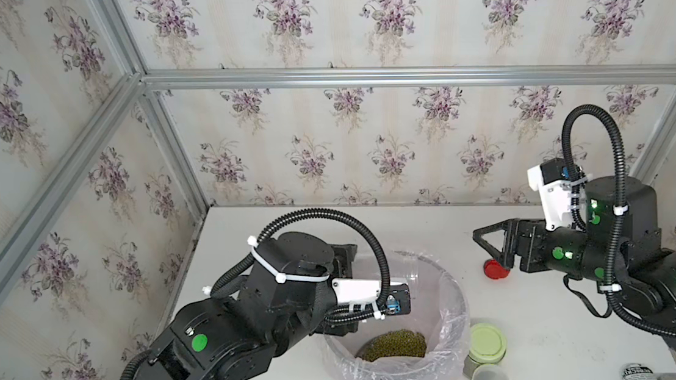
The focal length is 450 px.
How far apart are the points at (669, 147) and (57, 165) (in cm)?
128.7
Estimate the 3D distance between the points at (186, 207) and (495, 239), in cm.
83.0
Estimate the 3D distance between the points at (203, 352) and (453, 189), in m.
0.949
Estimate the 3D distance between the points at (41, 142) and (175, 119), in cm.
36.6
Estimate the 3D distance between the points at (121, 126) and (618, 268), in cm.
90.2
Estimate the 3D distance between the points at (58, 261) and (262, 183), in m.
0.540
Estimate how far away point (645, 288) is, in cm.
45.0
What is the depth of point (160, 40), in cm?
91.4
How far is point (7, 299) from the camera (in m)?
0.608
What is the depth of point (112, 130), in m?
0.837
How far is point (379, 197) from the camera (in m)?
1.251
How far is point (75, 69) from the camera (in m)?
0.790
